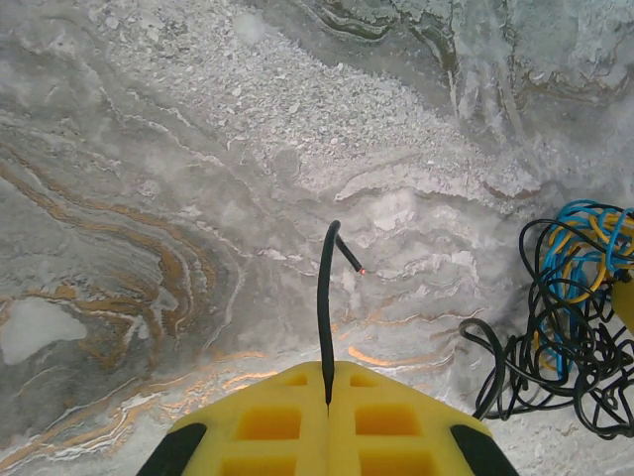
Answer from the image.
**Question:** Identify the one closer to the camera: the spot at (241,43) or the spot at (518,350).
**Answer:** The spot at (241,43) is nearer the lens.

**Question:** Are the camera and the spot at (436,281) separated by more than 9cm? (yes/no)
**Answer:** Yes

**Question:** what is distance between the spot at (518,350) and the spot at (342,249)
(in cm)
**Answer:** They're about 10.1cm apart.

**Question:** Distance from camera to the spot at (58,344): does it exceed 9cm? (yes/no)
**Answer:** Yes

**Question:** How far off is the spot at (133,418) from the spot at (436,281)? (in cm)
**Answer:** Estimated: 12.8cm.

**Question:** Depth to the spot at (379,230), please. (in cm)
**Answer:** Estimated at 16.4cm.

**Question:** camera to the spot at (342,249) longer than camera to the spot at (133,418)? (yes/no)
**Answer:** Yes

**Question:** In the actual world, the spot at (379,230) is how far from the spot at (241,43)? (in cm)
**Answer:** ~9.2cm

